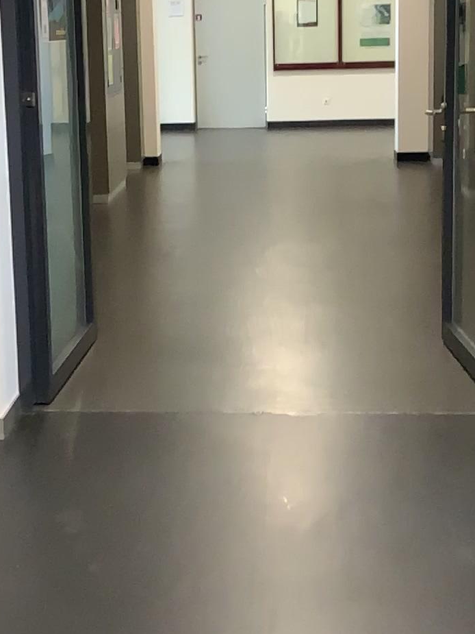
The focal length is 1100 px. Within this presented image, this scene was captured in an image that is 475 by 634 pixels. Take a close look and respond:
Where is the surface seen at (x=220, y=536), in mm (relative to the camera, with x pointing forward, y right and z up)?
(3258, -51, -622)

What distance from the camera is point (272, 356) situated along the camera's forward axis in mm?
4811

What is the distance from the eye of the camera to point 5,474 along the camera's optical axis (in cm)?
368

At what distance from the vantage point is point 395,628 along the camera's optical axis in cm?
280

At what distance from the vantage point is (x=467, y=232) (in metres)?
4.57

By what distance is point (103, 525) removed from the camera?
10.9ft

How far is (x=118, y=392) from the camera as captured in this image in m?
4.42

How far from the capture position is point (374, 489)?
3.55 metres

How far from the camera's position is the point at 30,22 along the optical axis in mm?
3863

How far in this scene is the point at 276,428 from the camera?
13.3 ft
